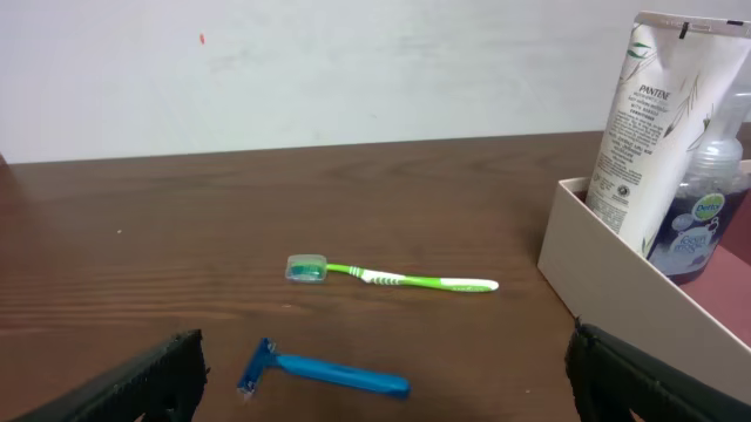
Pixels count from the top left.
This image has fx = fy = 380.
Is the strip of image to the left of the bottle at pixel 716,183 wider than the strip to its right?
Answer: yes
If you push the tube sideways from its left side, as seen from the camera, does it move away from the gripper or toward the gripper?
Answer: away from the gripper
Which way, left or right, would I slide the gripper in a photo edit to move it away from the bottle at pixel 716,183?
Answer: left
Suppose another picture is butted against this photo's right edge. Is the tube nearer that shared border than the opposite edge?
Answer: yes
